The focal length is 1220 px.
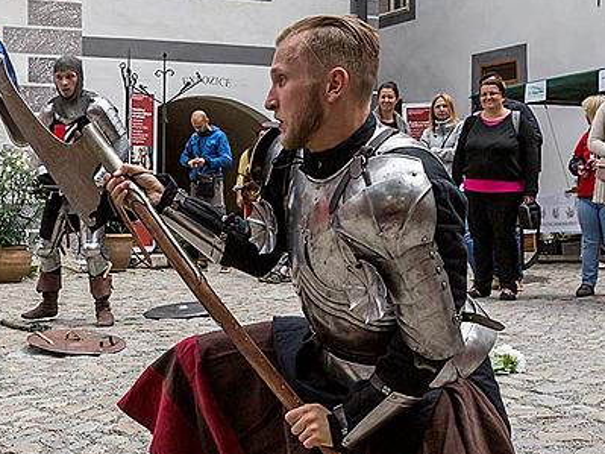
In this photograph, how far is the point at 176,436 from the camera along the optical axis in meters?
2.90

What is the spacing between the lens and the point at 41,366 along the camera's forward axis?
6496mm

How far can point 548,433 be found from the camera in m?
4.89

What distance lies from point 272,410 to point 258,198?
0.51 metres

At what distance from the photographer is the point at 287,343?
9.48 ft

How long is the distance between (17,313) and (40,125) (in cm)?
605

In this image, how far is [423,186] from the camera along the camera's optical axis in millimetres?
2433

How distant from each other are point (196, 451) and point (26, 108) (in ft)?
3.50

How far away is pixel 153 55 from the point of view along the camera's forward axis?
14.5 m

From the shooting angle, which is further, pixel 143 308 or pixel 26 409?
pixel 143 308

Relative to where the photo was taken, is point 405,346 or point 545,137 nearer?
point 405,346

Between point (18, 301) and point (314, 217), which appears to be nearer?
point (314, 217)

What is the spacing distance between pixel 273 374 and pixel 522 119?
24.6 ft

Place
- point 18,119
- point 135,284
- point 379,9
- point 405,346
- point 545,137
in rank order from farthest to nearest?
point 379,9, point 545,137, point 135,284, point 18,119, point 405,346

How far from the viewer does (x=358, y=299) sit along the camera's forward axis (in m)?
2.59

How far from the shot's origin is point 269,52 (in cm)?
1520

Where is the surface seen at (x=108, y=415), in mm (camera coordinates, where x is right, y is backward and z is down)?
(-833, -5176, 809)

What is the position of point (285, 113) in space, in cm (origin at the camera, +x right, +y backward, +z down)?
(-4, -262, -24)

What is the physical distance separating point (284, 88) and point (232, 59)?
1243 cm

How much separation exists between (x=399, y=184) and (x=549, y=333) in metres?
5.76

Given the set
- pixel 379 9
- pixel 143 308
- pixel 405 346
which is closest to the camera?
pixel 405 346

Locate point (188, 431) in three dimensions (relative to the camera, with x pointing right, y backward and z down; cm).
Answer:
(-27, -291, 49)

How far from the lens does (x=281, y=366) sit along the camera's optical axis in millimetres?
2861
